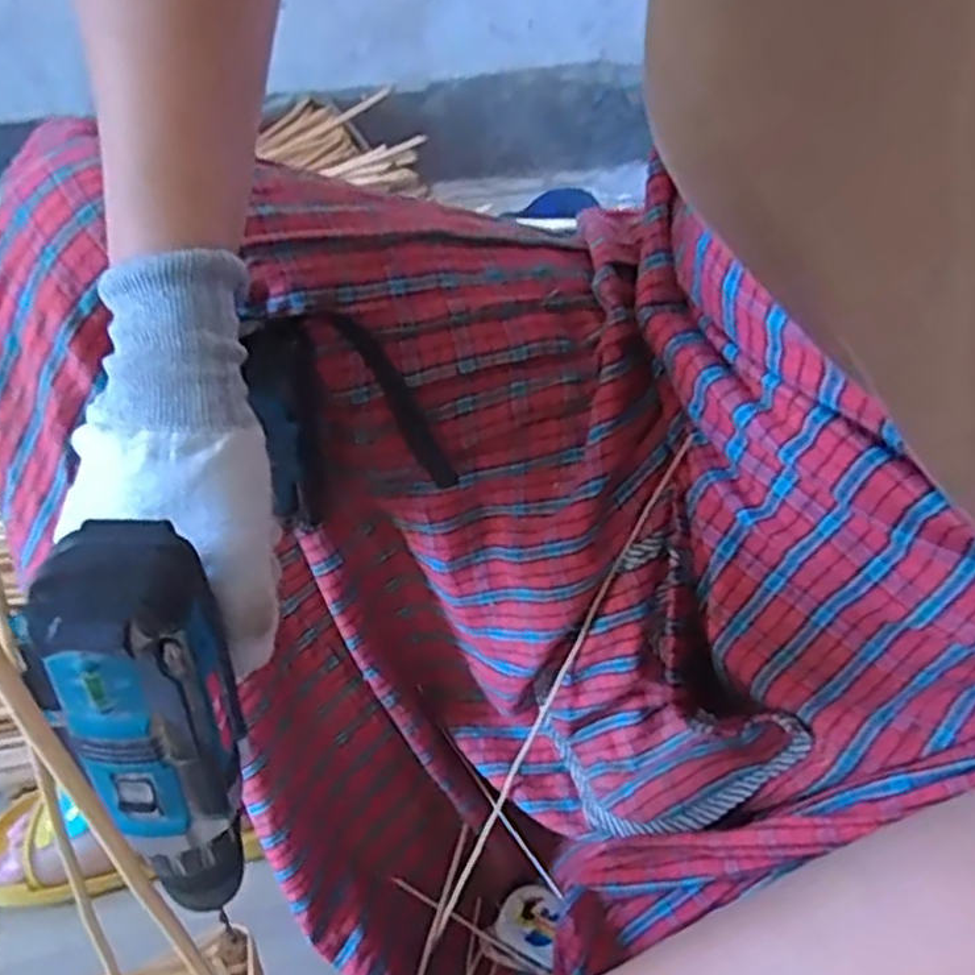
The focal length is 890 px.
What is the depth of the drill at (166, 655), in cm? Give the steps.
Endpoints: (293, 320), (174, 901)
Physical size ≈ 23.7 cm
Size in pixels = sqrt((293 - 174)^2 + (901 - 320)^2) = 593 px
Distance from the camera = focal length * physical size / size in pixels = 890 * 23.7 / 593 = 35.6 cm
